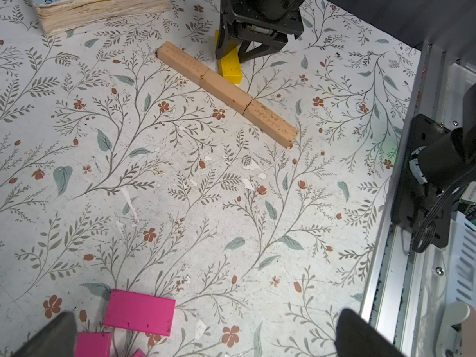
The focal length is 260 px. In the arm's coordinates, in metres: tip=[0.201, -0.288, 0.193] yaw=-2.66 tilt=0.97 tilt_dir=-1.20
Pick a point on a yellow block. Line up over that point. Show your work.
Yellow block: at (229, 63)
Spot straight below the gripper: (175, 323)
Gap right in the image ≈ 0.062 m
Gap up in the image ≈ 0.313 m
Image right, in the arm's axes = (cos(yaw), sin(yaw)) = (cos(-2.66), sin(-2.66)) = (-0.886, -0.463)
Image up, in the arm's axes = (-sin(yaw), cos(yaw)) = (0.463, -0.886)
Move = gap right × image right + gap up × image up = 0.062 × (-0.886, -0.463) + 0.313 × (0.463, -0.886) = (0.090, -0.306) m
Target = tip + move = (0.201, -0.288) + (0.090, -0.306) = (0.291, -0.594) m
Length of the move = √(0.090² + (-0.306)²) = 0.319 m
Lined up to begin with (within 0.02 m)? 0.319 ≥ 0.02, so no
